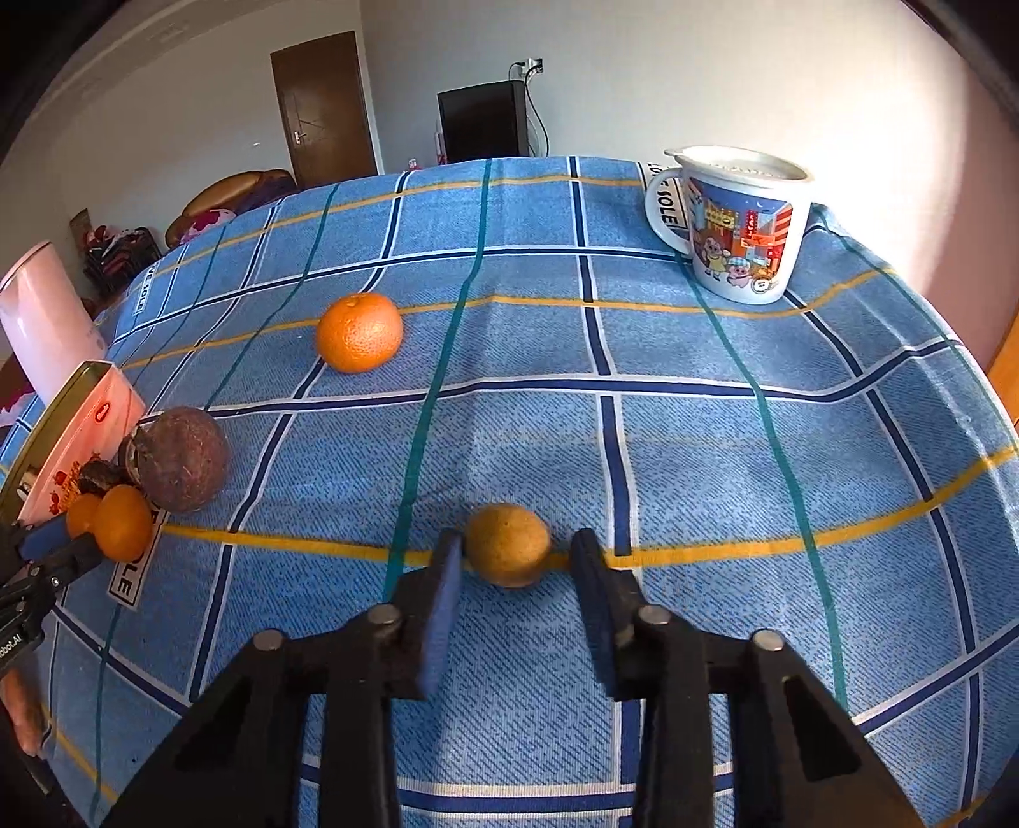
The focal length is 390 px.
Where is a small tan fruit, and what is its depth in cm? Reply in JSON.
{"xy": [508, 543], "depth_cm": 10.9}
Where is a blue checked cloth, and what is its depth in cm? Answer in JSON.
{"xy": [701, 446], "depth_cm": 14.8}
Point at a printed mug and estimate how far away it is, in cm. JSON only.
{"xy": [739, 223], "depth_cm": 17.9}
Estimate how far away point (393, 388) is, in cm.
18.1
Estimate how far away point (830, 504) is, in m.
0.12
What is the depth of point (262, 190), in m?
2.37
